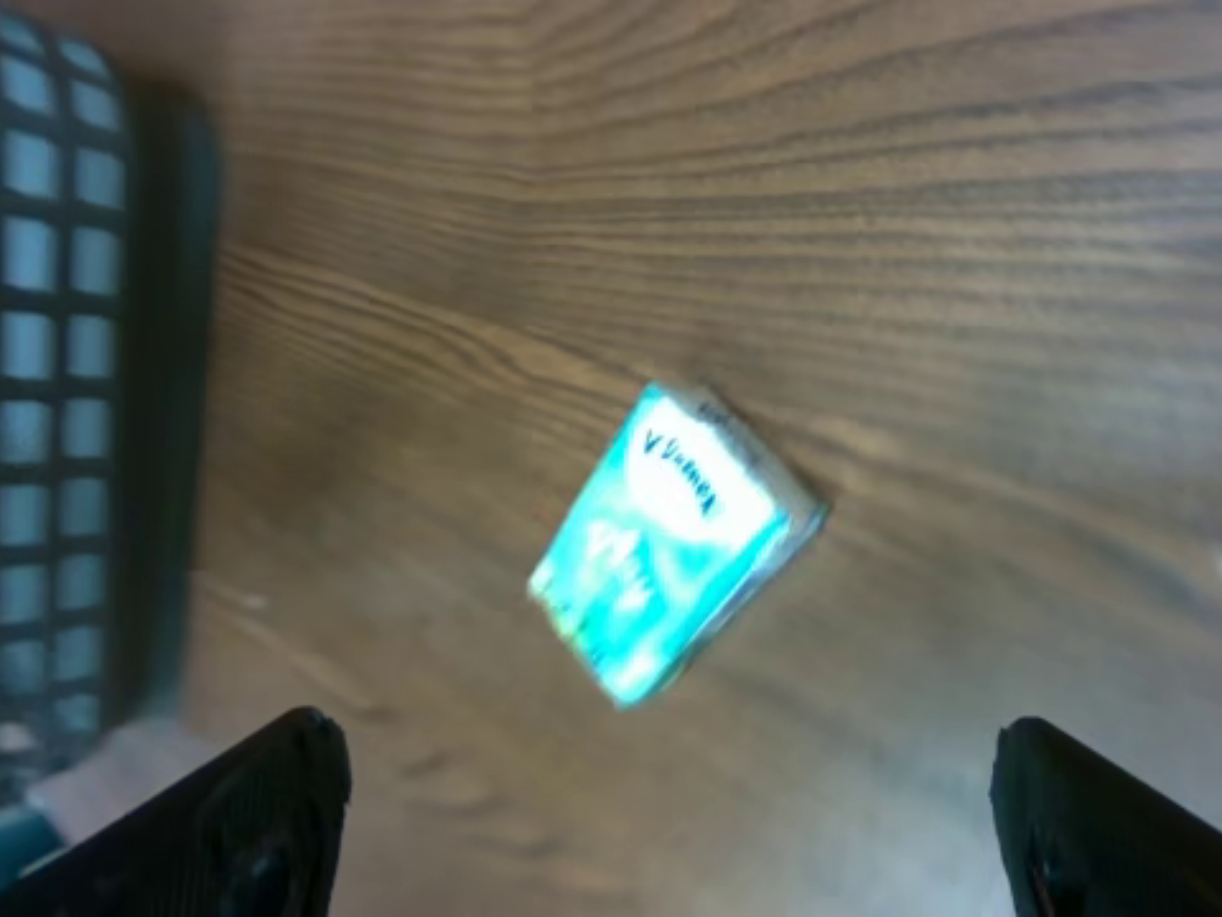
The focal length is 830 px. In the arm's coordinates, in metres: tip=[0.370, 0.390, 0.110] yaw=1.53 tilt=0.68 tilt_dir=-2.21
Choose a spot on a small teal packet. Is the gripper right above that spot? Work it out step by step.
Small teal packet: at (691, 518)
Spot straight below the gripper: (970, 579)
Error right in the picture ~ -0.061 m
Error up in the picture ~ 0.013 m
Picture right, in the arm's axes = (cos(yaw), sin(yaw)) = (cos(1.53), sin(1.53)) = (0.041, 0.999)
Picture up, in the arm's axes = (-sin(yaw), cos(yaw)) = (-0.999, 0.041)
Move = error right * picture right + error up * picture up = -0.061 * (0.041, 0.999) + 0.013 * (-0.999, 0.041) = (-0.015, -0.060) m
Target = tip + move = (0.370, 0.390) + (-0.015, -0.060) = (0.355, 0.330) m
Length of the move = sqrt((-0.015)**2 + (-0.060)**2) = 0.062 m
Lined up (within 0.02 m)? 0.062 >= 0.02, so no
